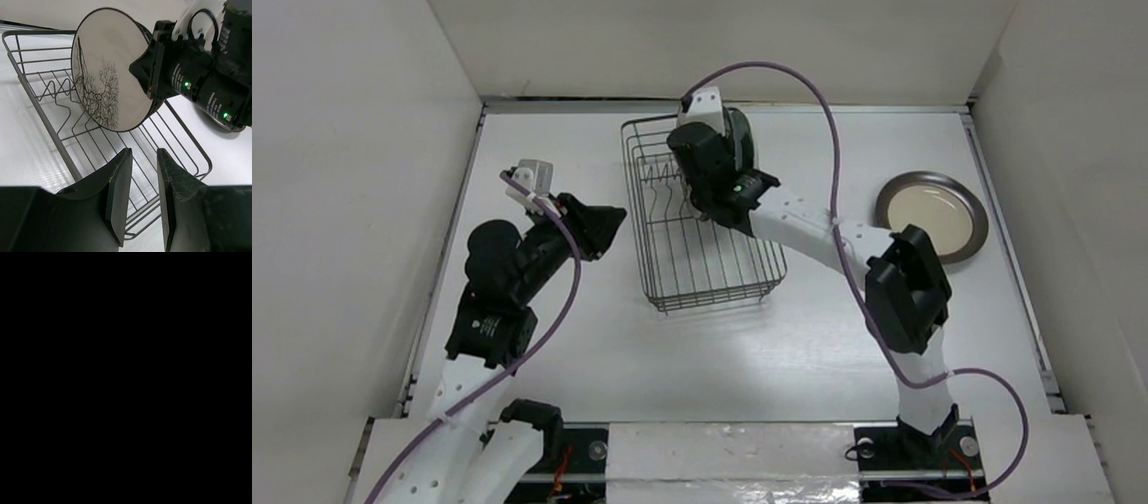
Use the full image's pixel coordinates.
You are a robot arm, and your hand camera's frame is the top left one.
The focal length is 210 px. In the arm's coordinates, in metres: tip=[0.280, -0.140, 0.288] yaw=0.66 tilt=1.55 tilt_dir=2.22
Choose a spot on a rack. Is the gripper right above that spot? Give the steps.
Rack: pixel (40, 78)
Spot straight below the gripper: (74, 227)
Gap right in the image: about -0.144 m
Gap up in the image: about 0.299 m
Image right, in the arm's axes = (cos(yaw), sin(yaw)) = (cos(0.66), sin(0.66)) = (0.790, 0.613)
Image up, in the arm's axes = (-sin(yaw), cos(yaw)) = (-0.613, 0.790)
Move = gap right * image right + gap up * image up = -0.144 * (0.790, 0.613) + 0.299 * (-0.613, 0.790) = (-0.297, 0.148) m
New position = tip + move = (0.280, -0.140) + (-0.297, 0.148) = (-0.017, 0.008) m
Length of the move = sqrt((-0.297)^2 + 0.148^2) = 0.332 m
Lined up (within 0.02 m)? 0.332 >= 0.02, so no
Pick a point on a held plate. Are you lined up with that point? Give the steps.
Held plate: pixel (105, 73)
Spot straight below the gripper: (74, 227)
Gap right in the image: about -0.020 m (measured in the arm's xy plane; from this camera angle, the point appears right of the landing spot)
Gap up in the image: about 0.232 m
Image right, in the arm's axes = (cos(yaw), sin(yaw)) = (cos(0.66), sin(0.66)) = (0.790, 0.613)
Image up, in the arm's axes = (-sin(yaw), cos(yaw)) = (-0.613, 0.790)
Move = gap right * image right + gap up * image up = -0.020 * (0.790, 0.613) + 0.232 * (-0.613, 0.790) = (-0.158, 0.171) m
New position = tip + move = (0.280, -0.140) + (-0.158, 0.171) = (0.122, 0.031) m
Length of the move = sqrt((-0.158)^2 + 0.171^2) = 0.233 m
Lined up (within 0.02 m)? 0.233 >= 0.02, so no
